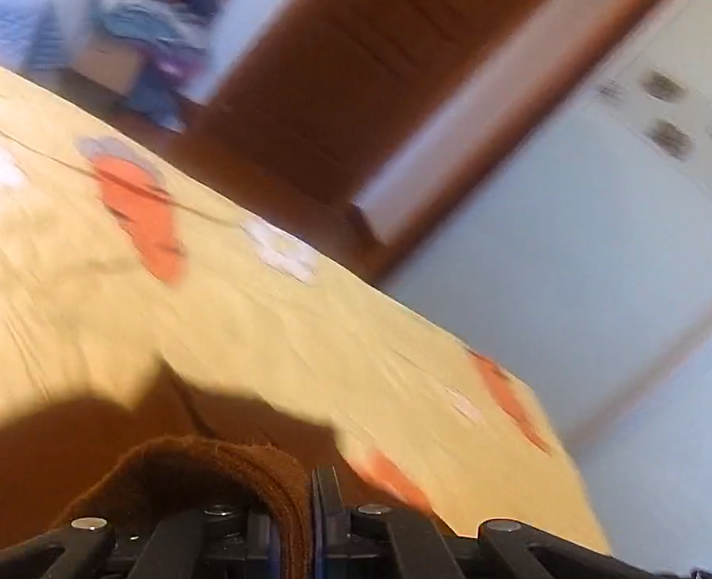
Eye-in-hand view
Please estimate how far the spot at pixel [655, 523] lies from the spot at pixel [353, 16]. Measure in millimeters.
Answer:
About 2160 mm.
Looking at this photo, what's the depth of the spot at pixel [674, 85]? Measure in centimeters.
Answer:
About 127.3 cm.
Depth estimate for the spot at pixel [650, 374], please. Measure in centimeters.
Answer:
About 106.3 cm.
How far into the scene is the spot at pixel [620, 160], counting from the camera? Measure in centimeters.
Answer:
About 132.3 cm.
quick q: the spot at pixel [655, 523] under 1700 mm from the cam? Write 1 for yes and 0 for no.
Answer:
1
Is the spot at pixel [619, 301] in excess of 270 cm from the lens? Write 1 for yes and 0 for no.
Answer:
0
